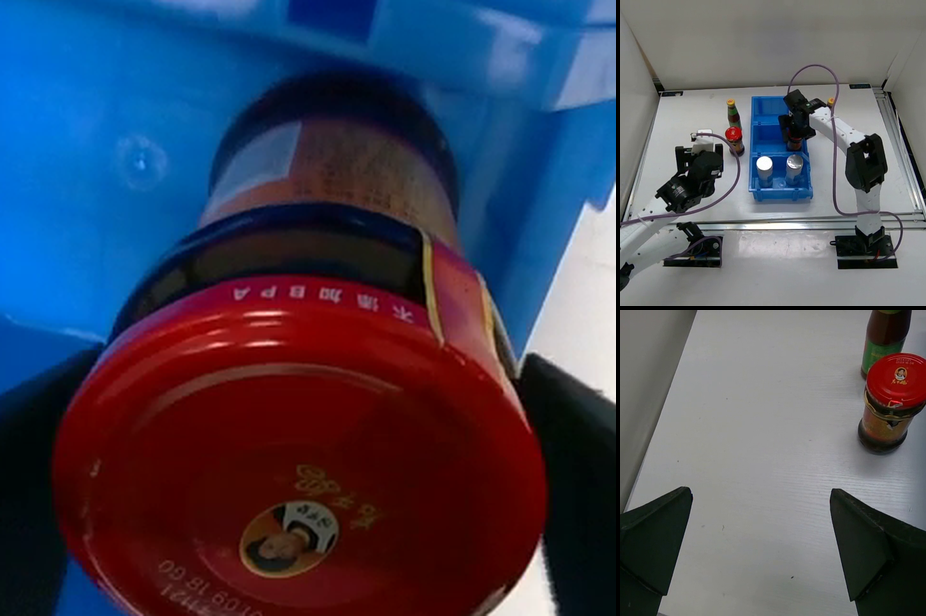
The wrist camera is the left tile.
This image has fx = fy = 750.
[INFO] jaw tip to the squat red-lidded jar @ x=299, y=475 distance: 5.6cm.
